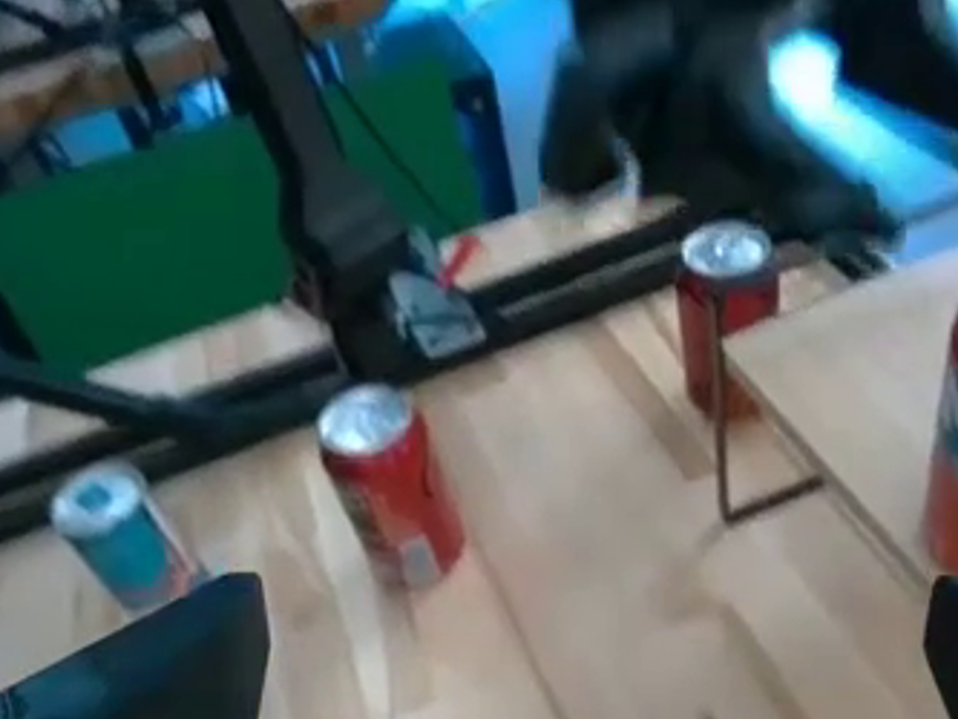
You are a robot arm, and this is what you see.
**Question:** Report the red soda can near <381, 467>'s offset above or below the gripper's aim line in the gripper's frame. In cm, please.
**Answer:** Shift 12.9 cm down.

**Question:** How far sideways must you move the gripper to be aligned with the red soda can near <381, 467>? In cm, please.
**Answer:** Approximately 9.6 cm to the left.

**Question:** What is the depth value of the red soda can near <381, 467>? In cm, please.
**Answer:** Its depth is about 52.4 cm.

